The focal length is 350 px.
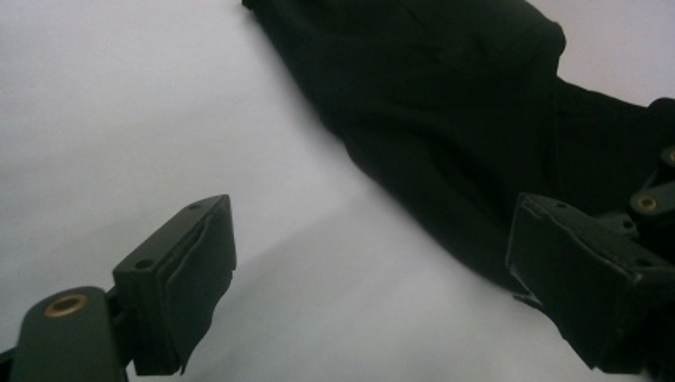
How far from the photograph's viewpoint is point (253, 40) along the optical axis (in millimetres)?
182

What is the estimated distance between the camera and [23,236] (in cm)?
11.1

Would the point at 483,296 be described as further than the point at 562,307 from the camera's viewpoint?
Yes

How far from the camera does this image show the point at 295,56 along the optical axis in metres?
0.171

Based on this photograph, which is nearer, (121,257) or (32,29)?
(121,257)

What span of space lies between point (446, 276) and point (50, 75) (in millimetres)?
184

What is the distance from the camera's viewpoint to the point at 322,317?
0.123 m

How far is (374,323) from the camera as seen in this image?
12.6 cm

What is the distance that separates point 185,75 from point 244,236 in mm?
85

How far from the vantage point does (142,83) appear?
0.152 meters

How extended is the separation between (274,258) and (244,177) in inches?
1.44

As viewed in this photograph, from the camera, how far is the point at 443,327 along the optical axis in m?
0.132

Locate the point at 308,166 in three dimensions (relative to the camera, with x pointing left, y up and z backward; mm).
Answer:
(13, 11, -153)

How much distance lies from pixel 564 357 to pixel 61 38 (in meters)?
0.253

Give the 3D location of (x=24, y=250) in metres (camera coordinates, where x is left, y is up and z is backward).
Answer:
(0.100, -0.019, -0.109)

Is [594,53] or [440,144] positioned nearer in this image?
[440,144]

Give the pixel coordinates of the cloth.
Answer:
(446, 96)

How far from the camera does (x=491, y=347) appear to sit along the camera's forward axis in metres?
0.133
